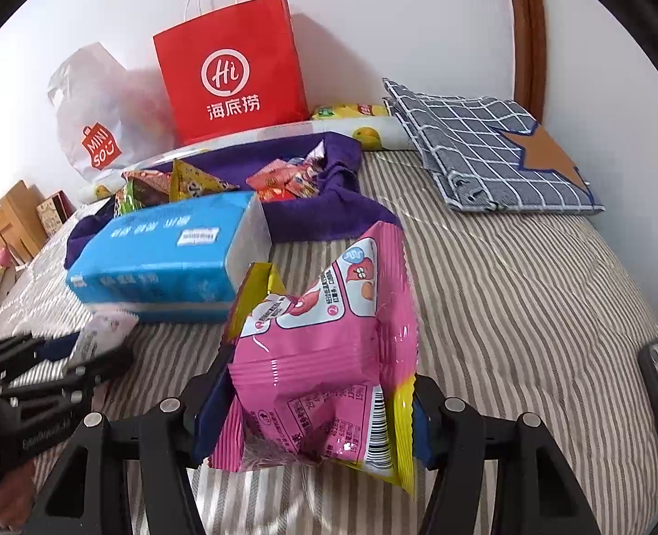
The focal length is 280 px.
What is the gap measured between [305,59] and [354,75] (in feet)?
0.322

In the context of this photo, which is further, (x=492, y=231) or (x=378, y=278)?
(x=492, y=231)

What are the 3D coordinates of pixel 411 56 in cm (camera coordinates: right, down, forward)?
(16.4, -40.4, 40.9)

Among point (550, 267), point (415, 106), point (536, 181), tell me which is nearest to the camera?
point (550, 267)

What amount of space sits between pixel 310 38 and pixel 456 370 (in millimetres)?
553

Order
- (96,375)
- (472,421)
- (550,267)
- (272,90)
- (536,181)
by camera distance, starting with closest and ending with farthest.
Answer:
(472,421)
(96,375)
(550,267)
(536,181)
(272,90)

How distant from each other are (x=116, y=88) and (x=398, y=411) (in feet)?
1.928

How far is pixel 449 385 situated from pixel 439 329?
0.126ft

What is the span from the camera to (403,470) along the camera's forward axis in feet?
0.239

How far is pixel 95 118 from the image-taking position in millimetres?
319

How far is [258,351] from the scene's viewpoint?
8.3cm

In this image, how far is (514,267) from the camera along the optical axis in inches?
7.70

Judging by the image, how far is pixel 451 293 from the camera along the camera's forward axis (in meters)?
0.183

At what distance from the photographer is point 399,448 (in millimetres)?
75

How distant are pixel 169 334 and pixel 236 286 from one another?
7.4cm

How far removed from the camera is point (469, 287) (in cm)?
18.5

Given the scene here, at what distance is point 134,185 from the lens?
9.89 inches

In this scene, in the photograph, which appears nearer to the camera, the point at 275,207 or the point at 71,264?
the point at 275,207

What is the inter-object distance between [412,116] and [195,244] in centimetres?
30.4

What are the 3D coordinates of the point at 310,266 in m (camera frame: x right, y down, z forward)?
(-0.014, -0.001, 0.214)

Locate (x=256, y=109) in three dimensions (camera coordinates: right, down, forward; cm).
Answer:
(-11.3, -25.7, 39.2)

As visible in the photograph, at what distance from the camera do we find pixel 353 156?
1.088 feet

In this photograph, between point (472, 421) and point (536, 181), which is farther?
point (536, 181)
